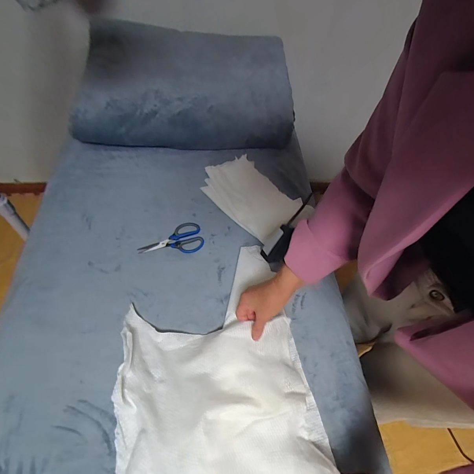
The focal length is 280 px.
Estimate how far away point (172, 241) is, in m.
0.641
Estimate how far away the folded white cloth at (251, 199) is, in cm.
70.1
